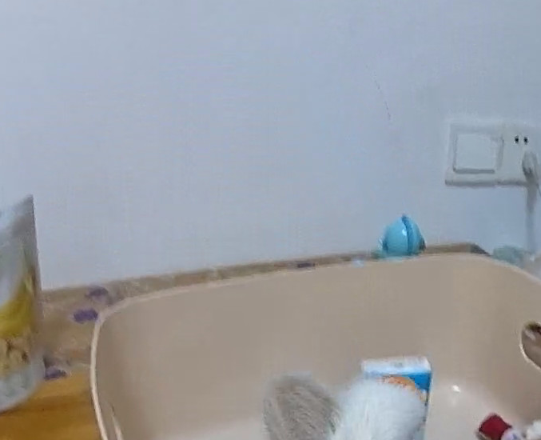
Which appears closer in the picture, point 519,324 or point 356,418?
point 356,418

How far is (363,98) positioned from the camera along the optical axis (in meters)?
0.715

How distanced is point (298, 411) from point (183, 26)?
565 millimetres

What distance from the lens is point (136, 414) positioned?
1.232 ft

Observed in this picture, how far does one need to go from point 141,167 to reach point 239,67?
0.513 ft

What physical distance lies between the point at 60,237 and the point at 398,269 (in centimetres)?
41.0

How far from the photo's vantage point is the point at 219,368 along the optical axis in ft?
1.313

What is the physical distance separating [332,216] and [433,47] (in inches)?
9.96

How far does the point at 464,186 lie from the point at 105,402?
62.9 cm

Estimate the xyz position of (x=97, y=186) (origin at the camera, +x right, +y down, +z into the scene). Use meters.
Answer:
(-0.195, -0.042, 0.659)

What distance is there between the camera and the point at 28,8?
57.9 cm

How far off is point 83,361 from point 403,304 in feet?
0.966

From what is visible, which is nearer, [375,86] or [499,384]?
[499,384]

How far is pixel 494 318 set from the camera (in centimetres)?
42.9

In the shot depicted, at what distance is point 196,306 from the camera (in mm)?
385

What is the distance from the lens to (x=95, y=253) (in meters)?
0.680

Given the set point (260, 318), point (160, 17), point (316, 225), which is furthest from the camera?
point (316, 225)

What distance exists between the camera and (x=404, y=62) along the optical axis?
71.6 cm

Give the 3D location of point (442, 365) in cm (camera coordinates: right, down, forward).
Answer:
(13.7, 11.4, 45.3)

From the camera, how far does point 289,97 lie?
69.2cm

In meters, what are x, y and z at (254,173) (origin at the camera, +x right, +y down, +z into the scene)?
(-0.019, -0.056, 0.707)

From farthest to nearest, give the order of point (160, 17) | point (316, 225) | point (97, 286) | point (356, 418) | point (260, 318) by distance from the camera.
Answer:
point (316, 225), point (97, 286), point (160, 17), point (260, 318), point (356, 418)
